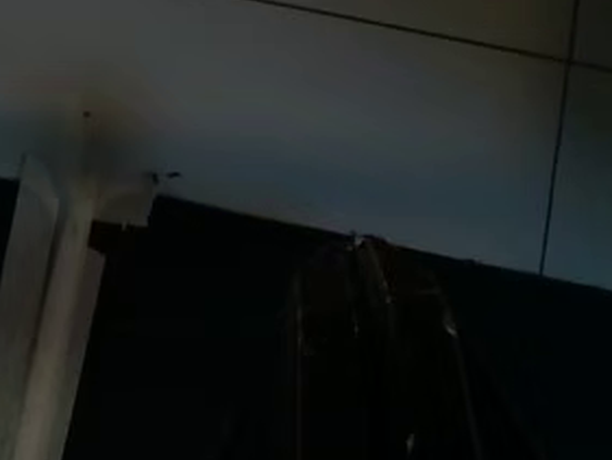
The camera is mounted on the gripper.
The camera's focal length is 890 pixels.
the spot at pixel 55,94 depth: 0.61 m
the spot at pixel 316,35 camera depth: 0.64 m
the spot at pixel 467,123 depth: 0.64 m
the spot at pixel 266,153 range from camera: 0.62 m
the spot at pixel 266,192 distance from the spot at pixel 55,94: 0.17 m
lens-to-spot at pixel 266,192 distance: 0.62 m
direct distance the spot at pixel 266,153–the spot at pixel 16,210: 0.18 m
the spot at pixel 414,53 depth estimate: 0.65 m
